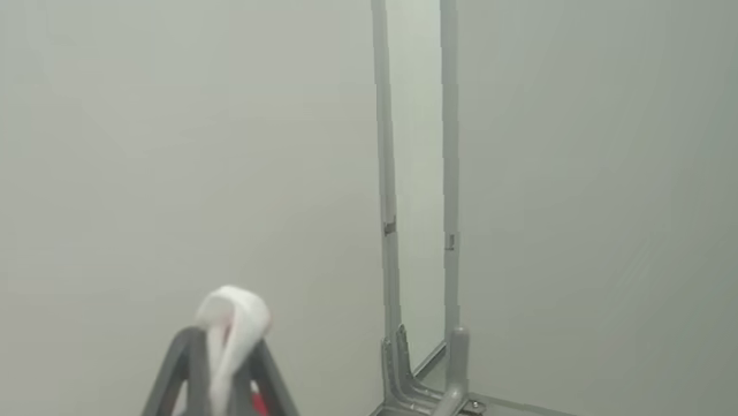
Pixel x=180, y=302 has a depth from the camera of 734 millimetres.
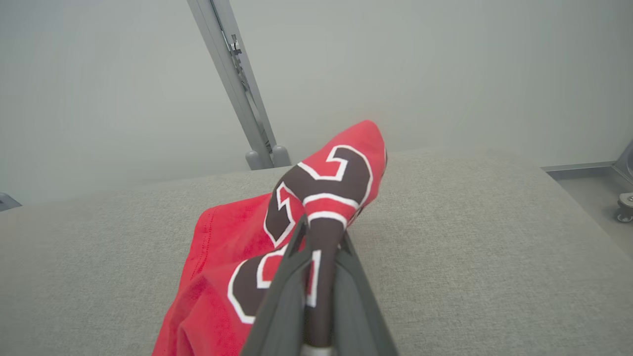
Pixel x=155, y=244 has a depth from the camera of 276 millimetres.
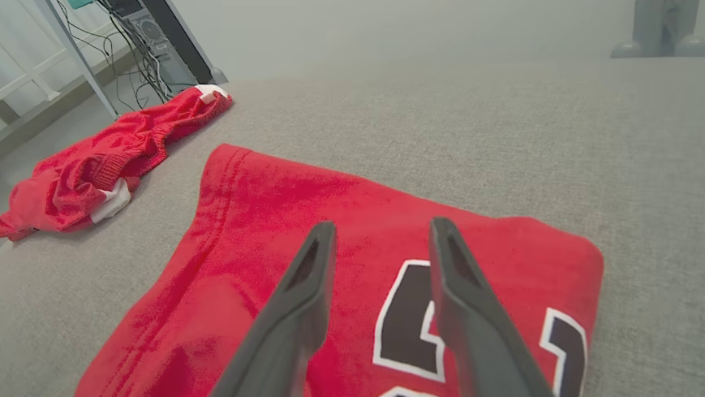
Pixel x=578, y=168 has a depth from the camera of 219 millimetres.
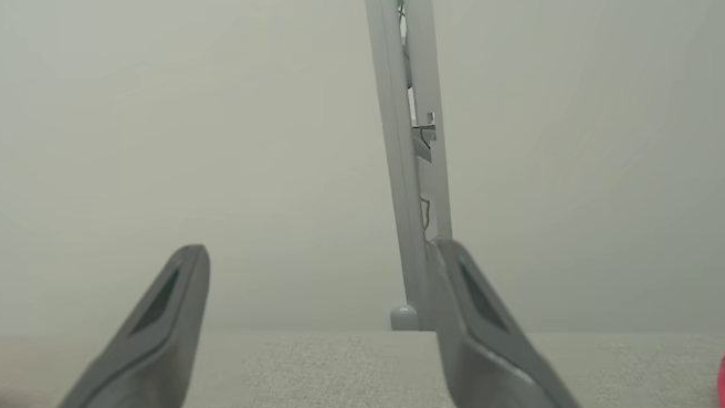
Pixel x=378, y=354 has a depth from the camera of 439 millimetres.
